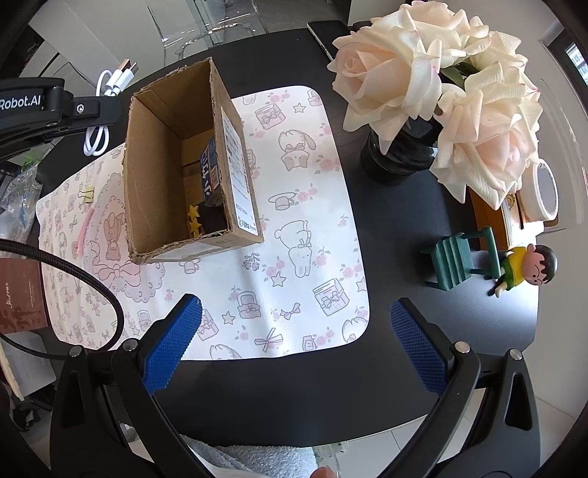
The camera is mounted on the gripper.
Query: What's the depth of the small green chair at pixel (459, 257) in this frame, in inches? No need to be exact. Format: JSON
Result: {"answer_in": 9}
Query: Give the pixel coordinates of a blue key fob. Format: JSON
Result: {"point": null}
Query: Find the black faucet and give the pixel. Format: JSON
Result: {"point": null}
